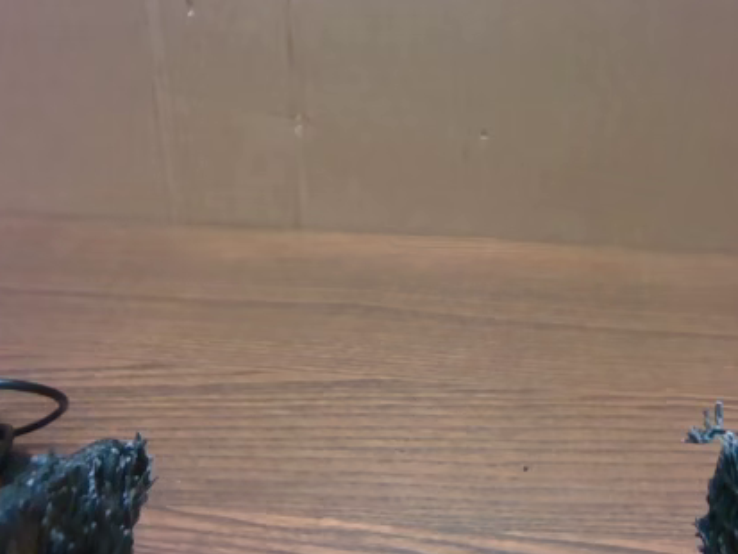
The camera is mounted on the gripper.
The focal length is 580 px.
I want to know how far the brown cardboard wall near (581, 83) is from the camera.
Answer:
The depth is 21.1 inches.
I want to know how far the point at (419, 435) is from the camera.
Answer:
The depth is 14.2 inches.
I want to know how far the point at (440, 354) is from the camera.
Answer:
The depth is 17.1 inches.
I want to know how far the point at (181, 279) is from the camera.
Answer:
The depth is 21.7 inches.
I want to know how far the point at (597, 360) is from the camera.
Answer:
The depth is 16.6 inches.
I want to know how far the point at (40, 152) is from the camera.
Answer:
The depth is 26.2 inches.
